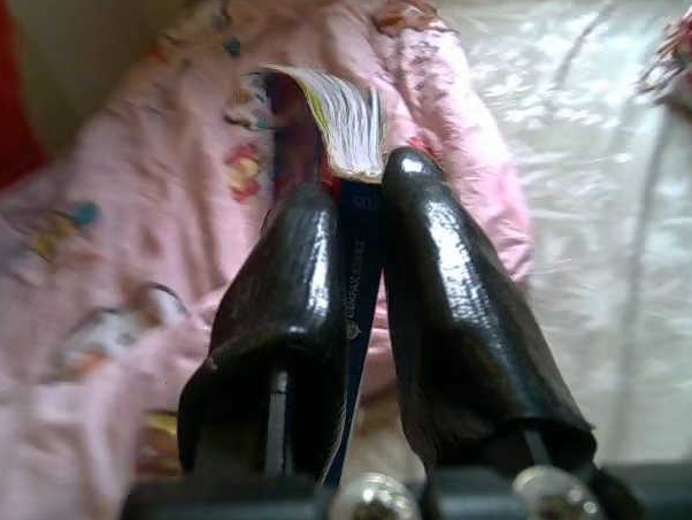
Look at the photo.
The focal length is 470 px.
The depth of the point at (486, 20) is 94.3cm.
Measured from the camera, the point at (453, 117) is 63.9cm away.
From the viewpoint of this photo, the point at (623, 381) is 41.9cm away.
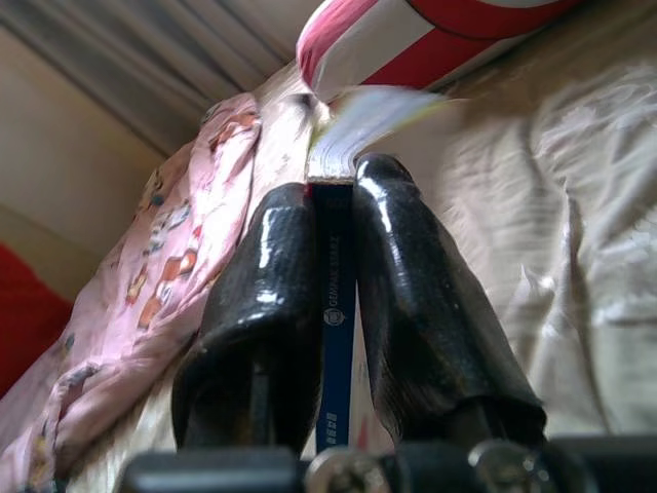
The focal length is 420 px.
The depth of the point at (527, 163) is 43.1cm.
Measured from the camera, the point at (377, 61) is 58.6cm away.
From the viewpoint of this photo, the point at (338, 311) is 9.1cm away.
